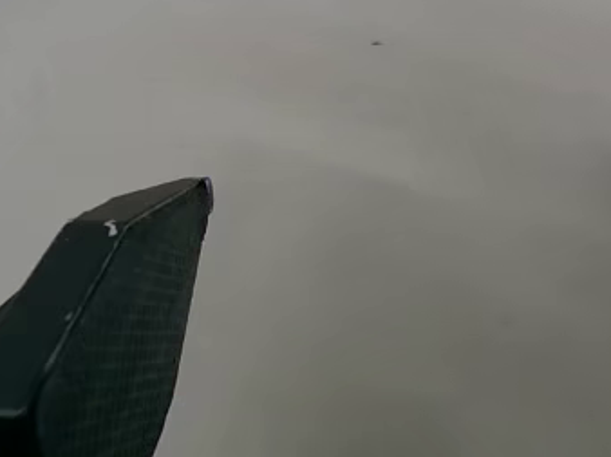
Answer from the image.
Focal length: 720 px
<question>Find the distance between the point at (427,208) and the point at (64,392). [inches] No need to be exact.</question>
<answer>4 inches</answer>
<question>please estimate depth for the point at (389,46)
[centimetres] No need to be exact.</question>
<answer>17 centimetres</answer>
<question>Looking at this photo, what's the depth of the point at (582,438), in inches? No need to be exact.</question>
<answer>5 inches</answer>
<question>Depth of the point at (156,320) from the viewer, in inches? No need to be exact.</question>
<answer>3 inches</answer>
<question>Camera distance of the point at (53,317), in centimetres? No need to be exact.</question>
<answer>7 centimetres</answer>
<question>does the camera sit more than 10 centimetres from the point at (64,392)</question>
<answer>no</answer>
